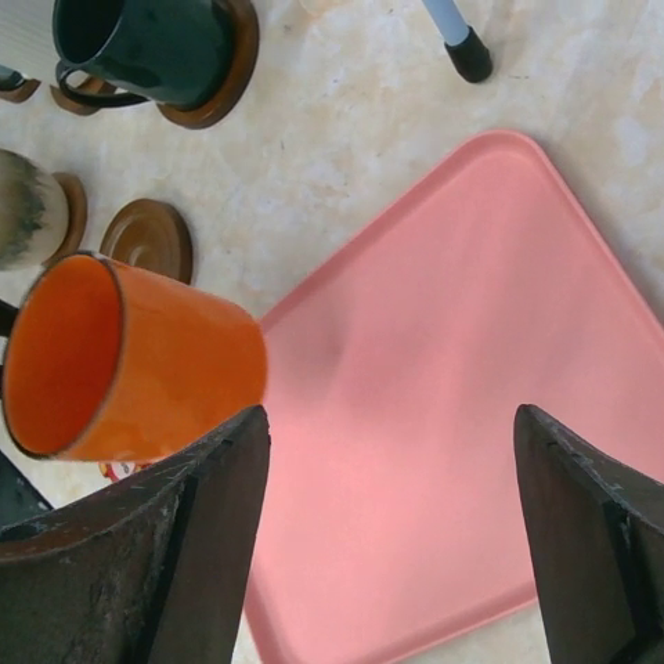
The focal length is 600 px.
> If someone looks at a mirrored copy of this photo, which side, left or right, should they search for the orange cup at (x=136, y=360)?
Right.
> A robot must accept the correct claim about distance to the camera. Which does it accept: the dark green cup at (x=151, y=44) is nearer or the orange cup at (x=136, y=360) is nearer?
The orange cup is nearer.
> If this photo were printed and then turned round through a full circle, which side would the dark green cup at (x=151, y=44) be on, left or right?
Left.
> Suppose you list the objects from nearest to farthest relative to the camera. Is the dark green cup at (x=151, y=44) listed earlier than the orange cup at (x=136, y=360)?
No.
